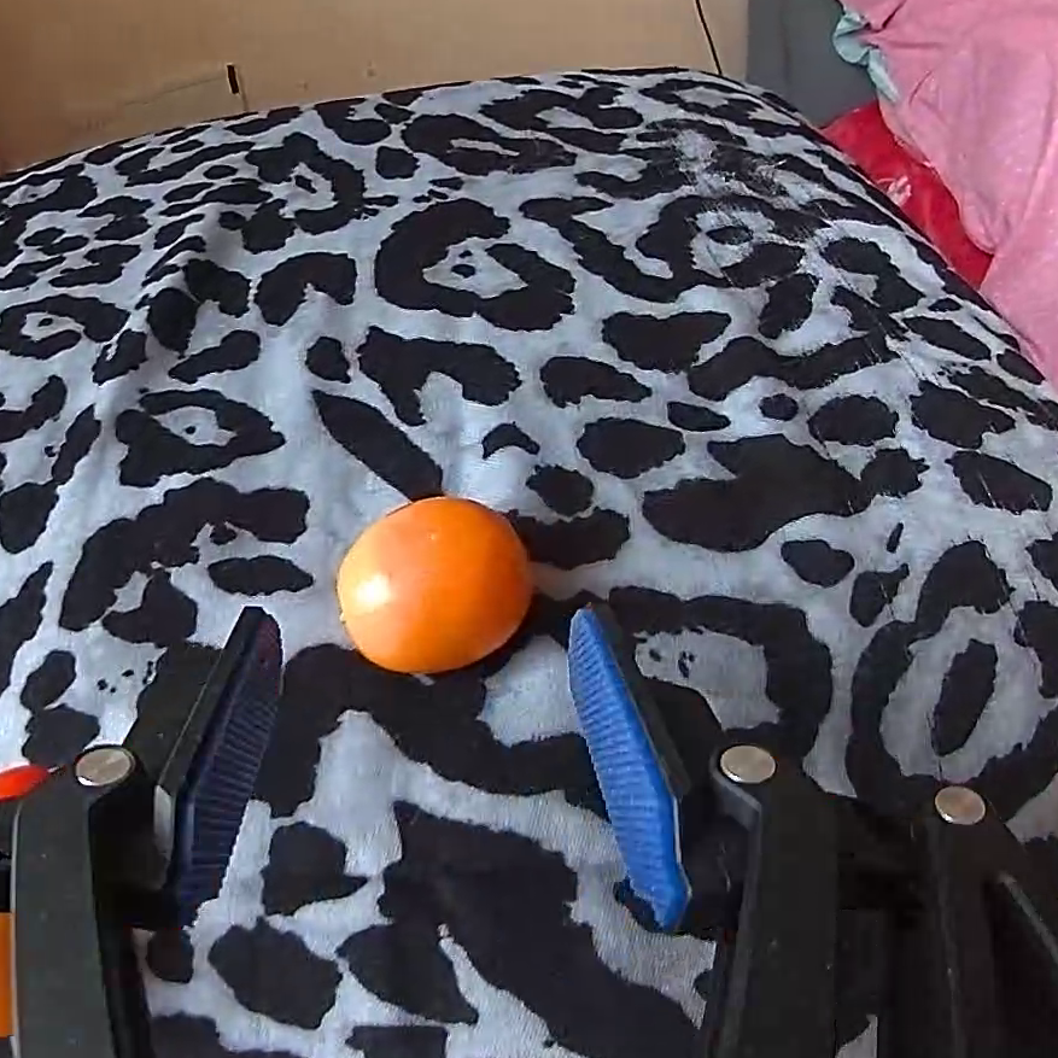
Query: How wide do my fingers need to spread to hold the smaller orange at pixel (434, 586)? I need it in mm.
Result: 41 millimetres
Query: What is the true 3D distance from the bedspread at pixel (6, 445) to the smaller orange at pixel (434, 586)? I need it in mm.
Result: 163 millimetres
